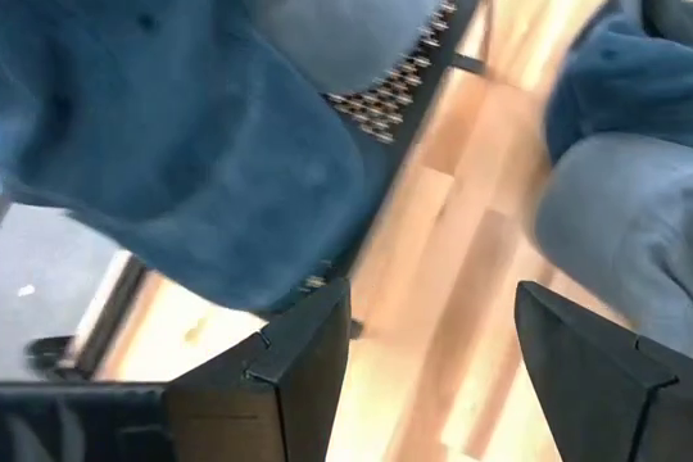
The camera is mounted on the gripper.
When the hat near x=670, y=226 is dragged toward the photo's centre, which side of it leads, left or right?
[A] left
[B] right
Answer:
A
Which answer, right or left, is the true side of the gripper where the hat near x=670, y=226 sits in the camera view?
[A] right
[B] left
Answer:
A
